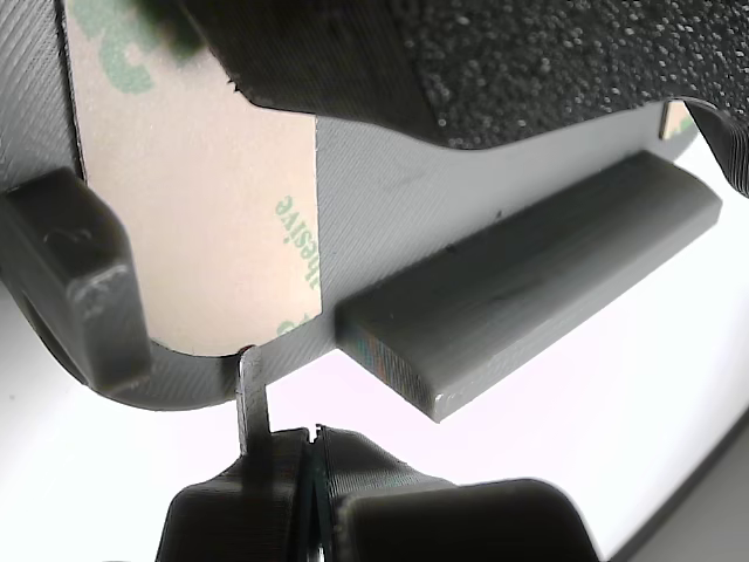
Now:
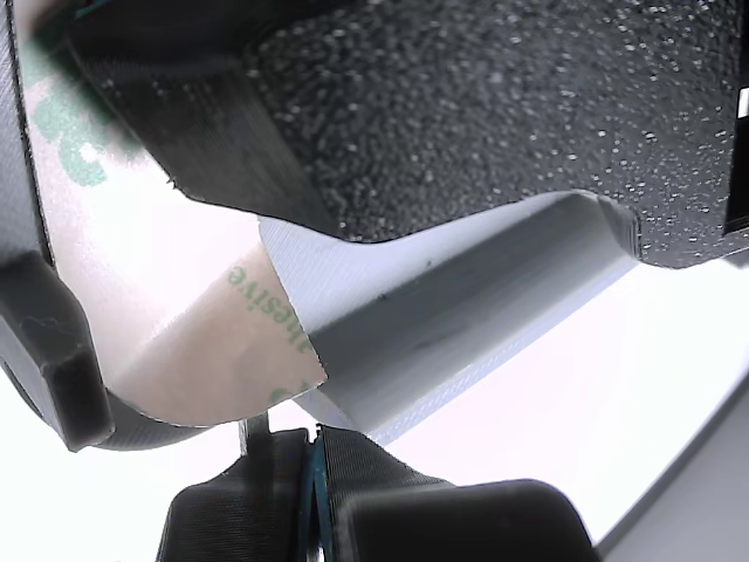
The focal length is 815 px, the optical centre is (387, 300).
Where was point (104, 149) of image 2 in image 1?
[152, 51]
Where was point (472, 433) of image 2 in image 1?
[518, 415]
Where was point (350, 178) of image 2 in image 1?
[457, 61]
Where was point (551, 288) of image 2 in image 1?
[627, 244]
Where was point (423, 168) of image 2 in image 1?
[540, 54]
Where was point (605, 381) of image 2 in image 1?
[649, 365]
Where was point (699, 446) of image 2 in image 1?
[733, 438]
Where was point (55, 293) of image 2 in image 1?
[89, 207]
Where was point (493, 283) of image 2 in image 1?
[567, 237]
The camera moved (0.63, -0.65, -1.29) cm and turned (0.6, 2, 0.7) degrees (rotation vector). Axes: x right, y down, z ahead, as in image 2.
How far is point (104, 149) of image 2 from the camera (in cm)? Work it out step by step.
In image 1: (152, 51)
Lens distortion: too large to triangulate
Depth ~ 8.7 cm
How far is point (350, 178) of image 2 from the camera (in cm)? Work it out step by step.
In image 1: (457, 61)
Lens distortion: too large to triangulate
Depth ~ 7.1 cm
